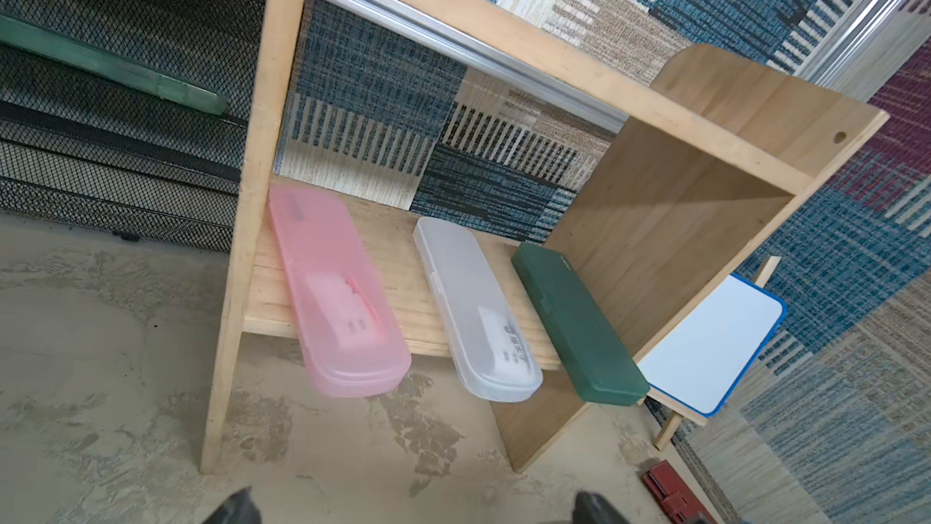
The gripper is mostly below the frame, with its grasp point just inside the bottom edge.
forward gap from the gripper tips along the tool axis to the dark green case at (x=603, y=371): 23.0 centimetres
the dark green case at (x=603, y=371) offset left or right of the jaws: Right 16.7 centimetres
